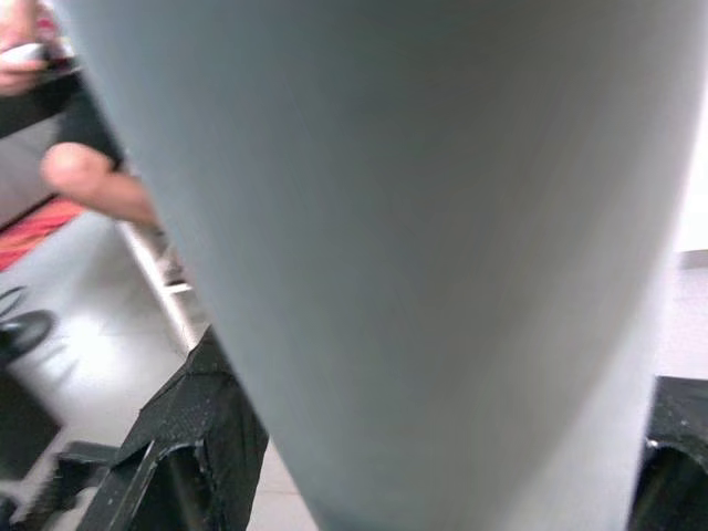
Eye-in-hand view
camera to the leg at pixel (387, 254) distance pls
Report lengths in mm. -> 42 mm
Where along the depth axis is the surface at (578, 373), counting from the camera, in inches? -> 2.0 in
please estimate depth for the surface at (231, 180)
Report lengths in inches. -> 1.7 in
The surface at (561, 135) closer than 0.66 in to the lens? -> no
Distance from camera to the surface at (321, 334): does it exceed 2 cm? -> yes
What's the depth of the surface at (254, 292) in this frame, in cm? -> 5.0 cm
